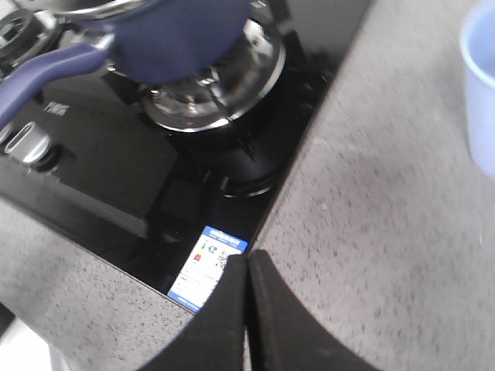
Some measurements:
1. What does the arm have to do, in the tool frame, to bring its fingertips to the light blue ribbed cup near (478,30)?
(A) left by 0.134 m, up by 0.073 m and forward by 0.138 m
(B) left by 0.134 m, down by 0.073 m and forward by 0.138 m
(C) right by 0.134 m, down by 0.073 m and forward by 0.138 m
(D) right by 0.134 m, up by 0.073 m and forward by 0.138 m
D
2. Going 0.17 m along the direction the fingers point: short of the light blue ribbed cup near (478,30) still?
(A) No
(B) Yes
A
